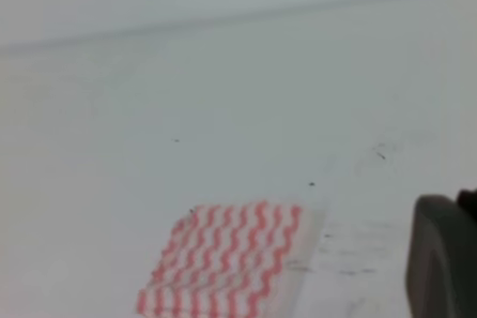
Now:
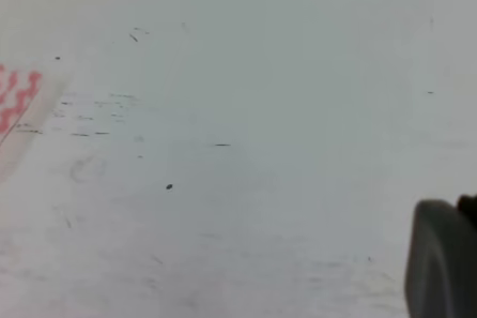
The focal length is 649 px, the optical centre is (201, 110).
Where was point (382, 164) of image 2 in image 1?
out of view
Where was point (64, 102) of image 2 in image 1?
[326, 235]
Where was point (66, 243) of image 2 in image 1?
out of view
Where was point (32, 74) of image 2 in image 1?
[293, 208]
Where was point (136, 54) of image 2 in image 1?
[385, 176]
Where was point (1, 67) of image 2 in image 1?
[265, 203]
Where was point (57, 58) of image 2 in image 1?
[311, 184]
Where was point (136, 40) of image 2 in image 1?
[383, 159]
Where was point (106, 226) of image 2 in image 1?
out of view
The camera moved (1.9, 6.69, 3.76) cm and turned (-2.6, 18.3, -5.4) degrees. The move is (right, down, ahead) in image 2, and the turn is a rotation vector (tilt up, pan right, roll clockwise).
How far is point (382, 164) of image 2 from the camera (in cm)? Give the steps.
Same point in image 1: out of view, so can't triangulate
Depth by eye ≈ 33.8 cm
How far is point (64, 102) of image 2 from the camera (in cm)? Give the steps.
Same point in image 1: (326, 235)
Lens distortion: small
With the camera's turn undone = (326, 235) rotated by (2.6, -18.3, 5.4) degrees = (106, 205)
Parallax in y = 205 - 102 = 103 px
Pixels from centre = 205 - 110 = 95 px
Depth = (focal length × move down - pixels from centre × move ahead) / parallax = (649 × 6.69 - 95 × 3.76) / 103 = (4341.81 - 357.2) / 103 = 3984.61 / 103 = 38.7 cm
